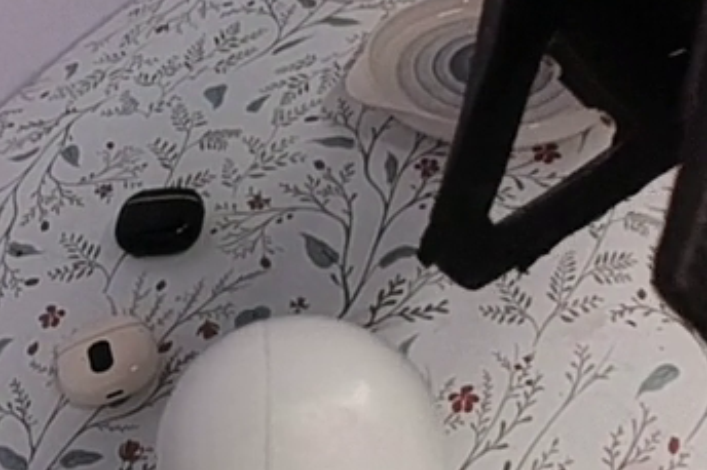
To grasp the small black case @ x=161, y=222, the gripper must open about 5 centimeters.
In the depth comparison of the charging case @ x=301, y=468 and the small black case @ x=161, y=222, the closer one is the charging case.
